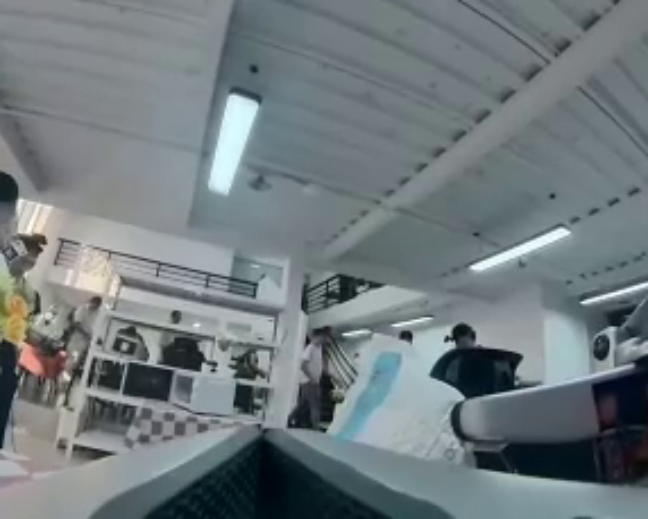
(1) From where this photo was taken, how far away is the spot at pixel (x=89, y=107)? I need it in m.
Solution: roughly 2.3 m
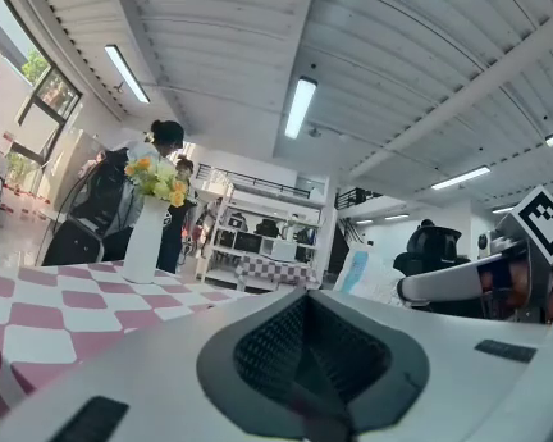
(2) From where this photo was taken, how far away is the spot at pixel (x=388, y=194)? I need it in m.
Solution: roughly 4.0 m
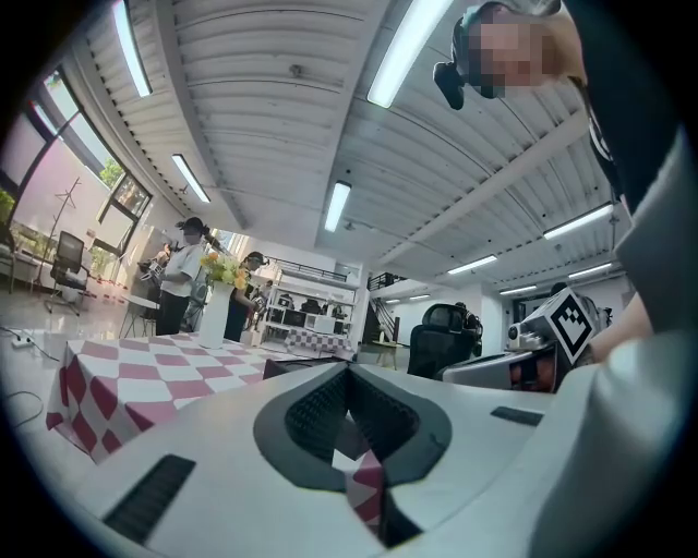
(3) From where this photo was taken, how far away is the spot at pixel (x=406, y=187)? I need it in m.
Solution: roughly 2.1 m
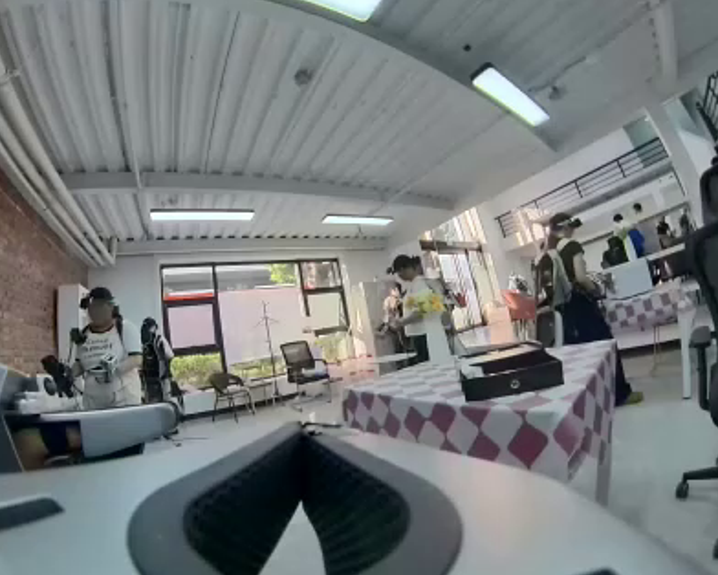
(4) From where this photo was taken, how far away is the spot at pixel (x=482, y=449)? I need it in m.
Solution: roughly 0.6 m
